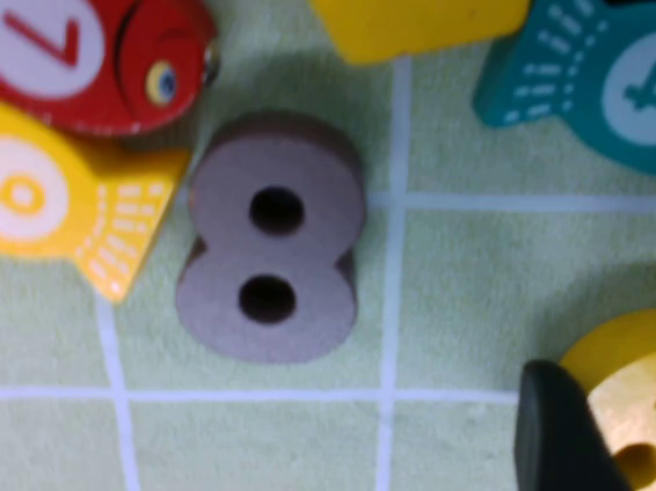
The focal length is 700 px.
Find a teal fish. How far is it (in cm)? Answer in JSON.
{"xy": [638, 87], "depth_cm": 9.1}
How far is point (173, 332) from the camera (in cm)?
11.8
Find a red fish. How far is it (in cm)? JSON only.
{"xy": [94, 33], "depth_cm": 8.6}
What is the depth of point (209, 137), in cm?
10.3
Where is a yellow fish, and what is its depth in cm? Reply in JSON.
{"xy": [58, 207], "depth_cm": 9.5}
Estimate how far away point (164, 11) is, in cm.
8.6
